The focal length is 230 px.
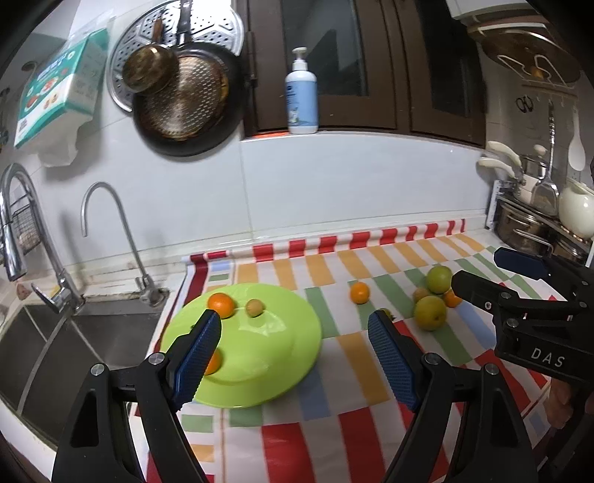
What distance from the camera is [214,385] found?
220 millimetres

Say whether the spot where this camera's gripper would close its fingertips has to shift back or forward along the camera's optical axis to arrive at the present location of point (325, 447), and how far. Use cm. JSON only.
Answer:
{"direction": "forward", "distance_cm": 3.0}

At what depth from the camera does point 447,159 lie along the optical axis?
17.83 inches

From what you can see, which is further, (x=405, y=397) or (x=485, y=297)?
(x=485, y=297)

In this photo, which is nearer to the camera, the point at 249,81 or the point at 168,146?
the point at 168,146

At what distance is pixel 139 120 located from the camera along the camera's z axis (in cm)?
28.8

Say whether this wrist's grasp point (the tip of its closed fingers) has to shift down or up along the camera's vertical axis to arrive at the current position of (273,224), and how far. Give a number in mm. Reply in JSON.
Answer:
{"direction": "up", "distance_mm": 93}

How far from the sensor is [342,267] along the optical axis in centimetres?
44.0

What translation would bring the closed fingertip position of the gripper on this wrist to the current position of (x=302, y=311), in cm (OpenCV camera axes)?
(1.1, 4.9, 19.0)

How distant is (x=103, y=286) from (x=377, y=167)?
0.720 metres

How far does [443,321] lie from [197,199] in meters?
0.476

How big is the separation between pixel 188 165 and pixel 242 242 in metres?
0.196

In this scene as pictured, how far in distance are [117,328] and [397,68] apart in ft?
2.829

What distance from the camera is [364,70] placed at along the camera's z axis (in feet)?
1.302

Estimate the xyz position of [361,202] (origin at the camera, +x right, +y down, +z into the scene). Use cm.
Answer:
(14.6, -11.1, 47.8)

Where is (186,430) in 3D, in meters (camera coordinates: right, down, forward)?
(-0.118, 0.195, 0.172)

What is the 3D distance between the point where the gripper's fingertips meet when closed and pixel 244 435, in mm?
167

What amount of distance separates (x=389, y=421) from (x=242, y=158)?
0.462 meters

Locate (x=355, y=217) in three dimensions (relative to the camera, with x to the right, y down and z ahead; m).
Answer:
(0.135, -0.079, 0.493)

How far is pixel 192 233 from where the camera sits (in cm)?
45.1

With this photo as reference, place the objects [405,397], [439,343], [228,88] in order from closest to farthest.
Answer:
[405,397] < [439,343] < [228,88]

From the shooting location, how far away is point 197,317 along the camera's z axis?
32.0 centimetres

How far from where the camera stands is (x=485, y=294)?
10.1cm

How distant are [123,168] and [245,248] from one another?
322mm

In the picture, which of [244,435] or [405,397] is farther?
[244,435]

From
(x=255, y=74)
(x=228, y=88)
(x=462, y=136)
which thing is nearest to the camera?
(x=228, y=88)

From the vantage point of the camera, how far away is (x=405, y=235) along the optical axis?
50.6cm
